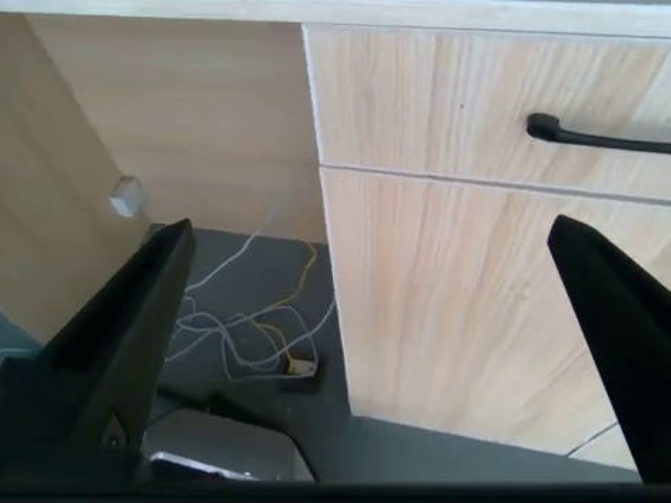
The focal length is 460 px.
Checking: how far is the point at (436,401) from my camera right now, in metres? 0.790 metres or so.
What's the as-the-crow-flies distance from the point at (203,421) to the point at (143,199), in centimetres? Close to 66.6 centimetres.
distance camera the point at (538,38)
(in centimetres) Estimated at 22.6 centimetres.
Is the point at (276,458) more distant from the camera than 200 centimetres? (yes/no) no
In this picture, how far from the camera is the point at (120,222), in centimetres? It's about 132.8 centimetres away.
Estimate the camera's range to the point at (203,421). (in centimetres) Somewhere near 110.8 centimetres.
